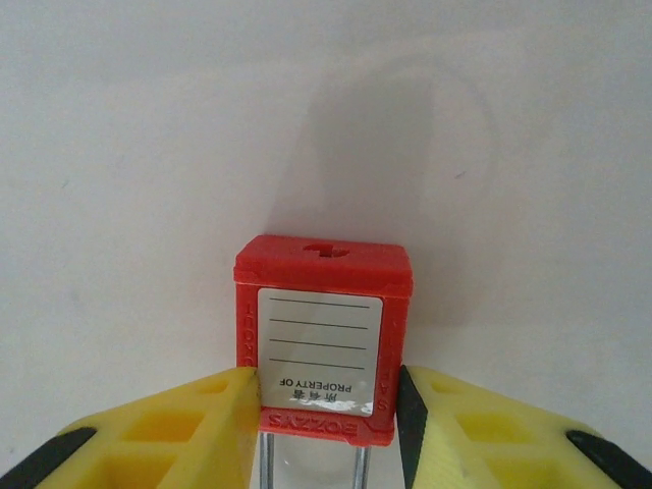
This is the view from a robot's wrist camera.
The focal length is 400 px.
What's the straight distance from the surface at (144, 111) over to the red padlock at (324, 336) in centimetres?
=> Just about 7.0 centimeters.
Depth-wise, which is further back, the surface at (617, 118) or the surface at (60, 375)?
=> The surface at (60, 375) is deeper.
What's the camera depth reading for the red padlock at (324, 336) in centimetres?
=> The depth is 8.8 centimeters.
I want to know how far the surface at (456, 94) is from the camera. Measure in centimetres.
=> I'd estimate 9.0 centimeters.
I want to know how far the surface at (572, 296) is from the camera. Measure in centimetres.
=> That's 10.1 centimeters.
